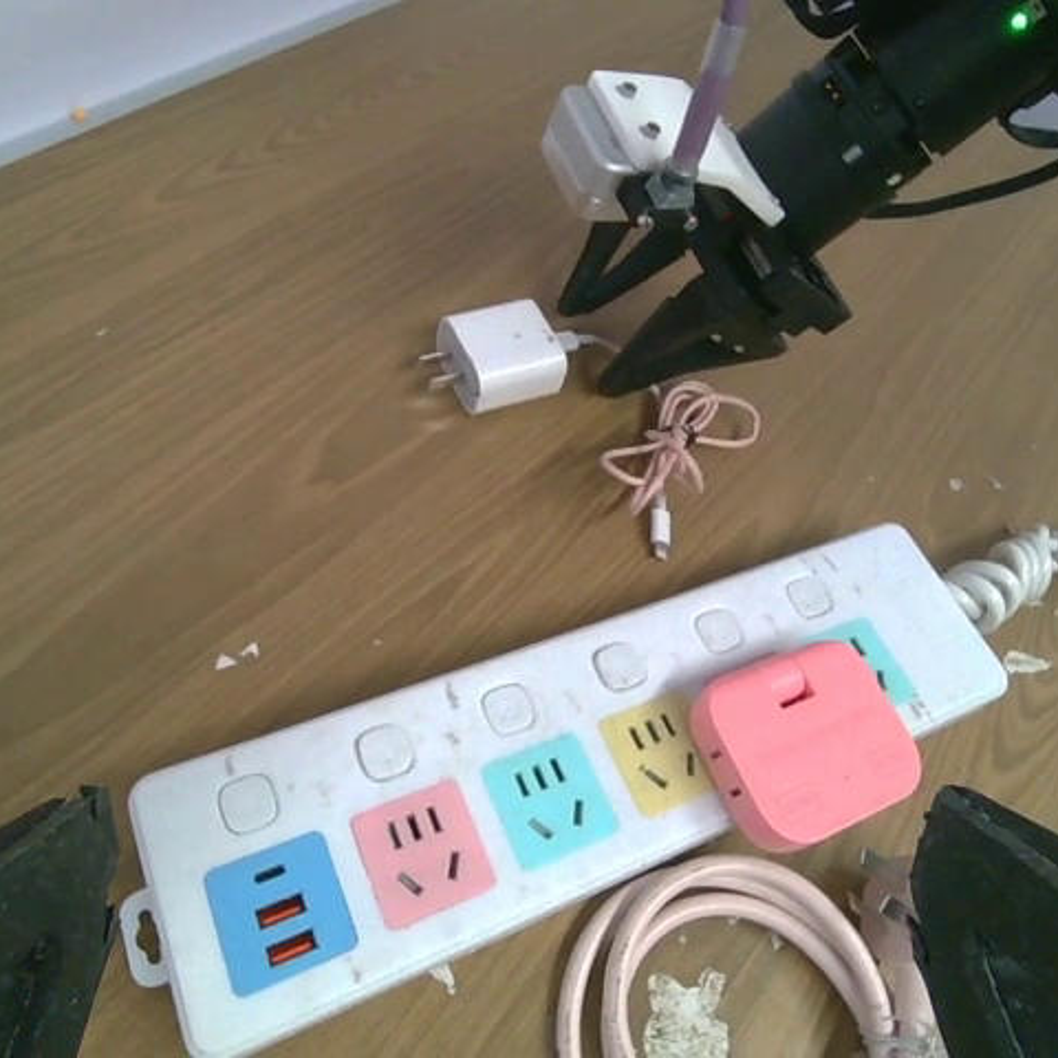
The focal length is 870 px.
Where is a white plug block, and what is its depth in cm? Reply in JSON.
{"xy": [499, 353], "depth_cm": 36.1}
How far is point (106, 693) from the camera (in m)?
0.286
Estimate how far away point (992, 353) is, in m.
0.467
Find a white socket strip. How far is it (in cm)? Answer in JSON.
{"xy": [289, 913], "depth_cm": 23.8}
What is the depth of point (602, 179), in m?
0.281
